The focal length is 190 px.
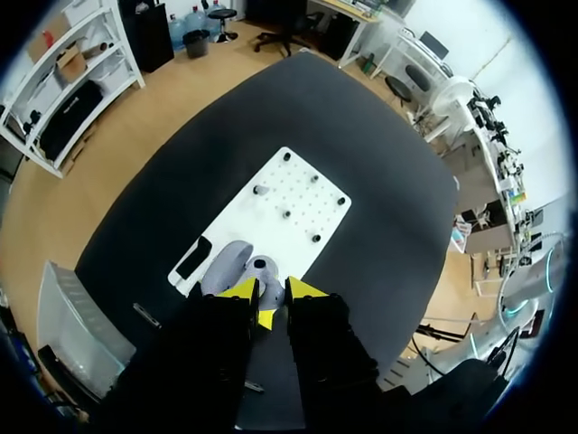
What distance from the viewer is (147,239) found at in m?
0.26

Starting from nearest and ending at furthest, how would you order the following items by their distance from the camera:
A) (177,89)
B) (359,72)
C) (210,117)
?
1. (210,117)
2. (177,89)
3. (359,72)

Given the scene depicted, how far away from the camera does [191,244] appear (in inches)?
10.70

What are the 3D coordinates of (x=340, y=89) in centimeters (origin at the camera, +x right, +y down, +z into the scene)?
(16.4, -32.4, 41.6)

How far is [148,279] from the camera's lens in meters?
0.24

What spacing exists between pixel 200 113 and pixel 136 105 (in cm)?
150.0

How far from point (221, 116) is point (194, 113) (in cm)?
109.9

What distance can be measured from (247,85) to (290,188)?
0.889ft

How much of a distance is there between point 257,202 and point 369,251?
0.22 m

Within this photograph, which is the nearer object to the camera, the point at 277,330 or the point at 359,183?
the point at 277,330

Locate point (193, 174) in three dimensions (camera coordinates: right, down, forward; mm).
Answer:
(-143, -62, 299)

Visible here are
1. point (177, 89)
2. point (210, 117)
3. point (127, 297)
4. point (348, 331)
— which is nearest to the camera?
point (348, 331)

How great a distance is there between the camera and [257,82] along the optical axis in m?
0.37

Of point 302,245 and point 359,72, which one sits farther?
point 359,72

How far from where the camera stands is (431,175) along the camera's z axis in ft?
1.33

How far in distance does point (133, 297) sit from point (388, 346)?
506 mm

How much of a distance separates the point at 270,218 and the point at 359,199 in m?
0.17

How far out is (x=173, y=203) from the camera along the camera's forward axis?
28.2 centimetres

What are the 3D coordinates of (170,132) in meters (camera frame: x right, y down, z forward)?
(-0.755, -0.546, 1.104)

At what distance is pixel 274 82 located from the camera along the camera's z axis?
1.249ft

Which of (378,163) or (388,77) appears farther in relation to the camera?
(388,77)

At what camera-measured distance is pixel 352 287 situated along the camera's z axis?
29.9cm

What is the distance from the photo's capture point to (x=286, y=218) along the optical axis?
0.984 feet
